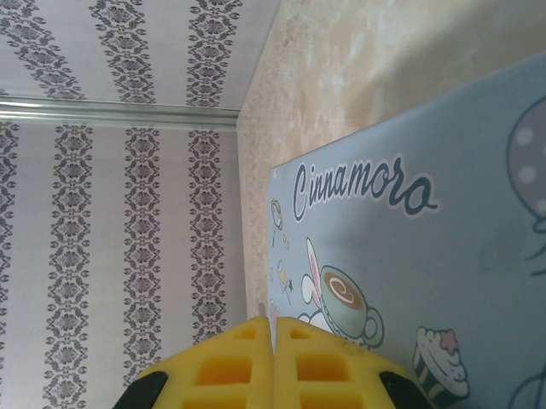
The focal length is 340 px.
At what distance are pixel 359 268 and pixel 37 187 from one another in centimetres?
75.4

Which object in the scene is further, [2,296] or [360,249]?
[2,296]

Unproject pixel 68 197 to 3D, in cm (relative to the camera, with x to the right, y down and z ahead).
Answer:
(-41.4, -2.2, 67.4)

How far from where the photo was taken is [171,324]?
0.680 meters

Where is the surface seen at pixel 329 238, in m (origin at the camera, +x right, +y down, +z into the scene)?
(0.019, 0.010, 0.112)

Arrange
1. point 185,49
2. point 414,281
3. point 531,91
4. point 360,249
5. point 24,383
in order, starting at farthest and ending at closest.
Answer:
1. point 24,383
2. point 185,49
3. point 360,249
4. point 414,281
5. point 531,91

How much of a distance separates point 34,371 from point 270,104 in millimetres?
634

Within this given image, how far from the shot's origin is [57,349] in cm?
62.1

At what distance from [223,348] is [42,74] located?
705 mm

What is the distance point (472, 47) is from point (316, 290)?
0.125 m

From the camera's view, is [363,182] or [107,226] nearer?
[363,182]

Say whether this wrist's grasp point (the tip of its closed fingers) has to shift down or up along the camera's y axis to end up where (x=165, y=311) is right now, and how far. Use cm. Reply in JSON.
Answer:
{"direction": "down", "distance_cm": 17.6}

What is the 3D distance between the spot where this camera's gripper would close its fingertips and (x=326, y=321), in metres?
0.027

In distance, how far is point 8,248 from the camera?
0.629 metres

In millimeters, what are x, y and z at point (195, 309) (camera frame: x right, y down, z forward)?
(-161, 212, 698)

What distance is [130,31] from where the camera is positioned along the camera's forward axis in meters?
0.503

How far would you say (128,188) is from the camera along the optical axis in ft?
2.323

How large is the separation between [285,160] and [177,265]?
0.412m

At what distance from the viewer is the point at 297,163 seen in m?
0.140

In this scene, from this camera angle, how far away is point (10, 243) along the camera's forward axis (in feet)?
2.072

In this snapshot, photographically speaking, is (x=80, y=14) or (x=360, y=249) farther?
(x=80, y=14)

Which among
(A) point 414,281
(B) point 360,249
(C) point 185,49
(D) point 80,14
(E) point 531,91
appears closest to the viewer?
(E) point 531,91

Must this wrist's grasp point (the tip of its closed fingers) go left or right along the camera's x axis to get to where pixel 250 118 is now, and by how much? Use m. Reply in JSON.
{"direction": "left", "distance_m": 0.041}

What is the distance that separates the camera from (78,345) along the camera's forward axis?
24.85 inches

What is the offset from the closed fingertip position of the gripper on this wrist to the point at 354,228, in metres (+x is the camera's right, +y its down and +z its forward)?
(0.023, -0.029, 0.004)

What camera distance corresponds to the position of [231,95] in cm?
70.1

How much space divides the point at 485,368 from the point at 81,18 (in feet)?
1.948
